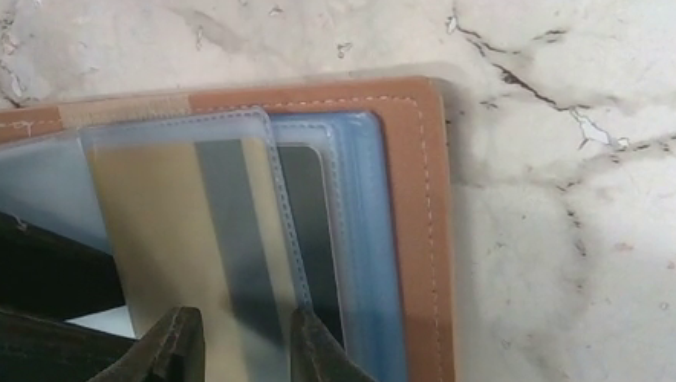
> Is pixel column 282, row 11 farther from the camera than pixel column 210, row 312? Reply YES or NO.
NO
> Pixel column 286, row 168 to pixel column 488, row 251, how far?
Estimated: 1.8 inches.
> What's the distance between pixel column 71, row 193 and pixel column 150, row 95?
I'd say 1.3 inches.
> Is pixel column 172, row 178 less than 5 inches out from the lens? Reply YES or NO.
NO
